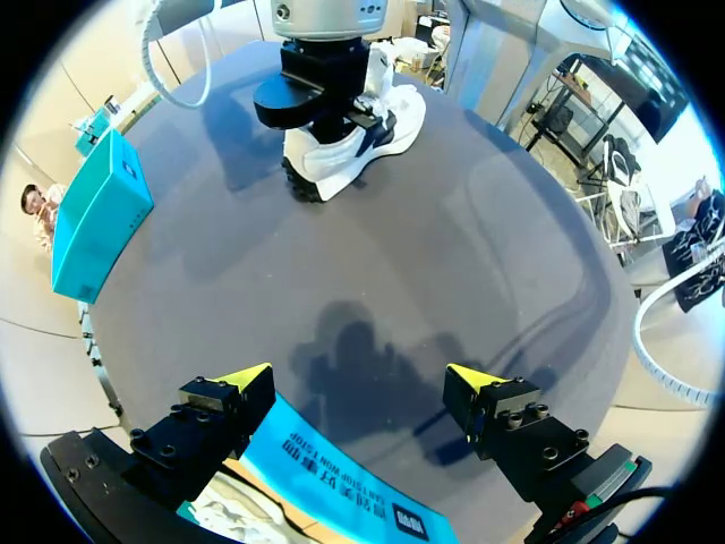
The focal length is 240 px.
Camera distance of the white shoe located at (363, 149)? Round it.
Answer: About 30 cm from the camera.
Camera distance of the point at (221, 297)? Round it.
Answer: About 30 cm from the camera.
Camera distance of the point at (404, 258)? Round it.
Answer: About 31 cm from the camera.
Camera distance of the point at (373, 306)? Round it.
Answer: About 30 cm from the camera.
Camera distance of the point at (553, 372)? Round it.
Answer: About 27 cm from the camera.
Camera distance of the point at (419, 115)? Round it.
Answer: About 33 cm from the camera.
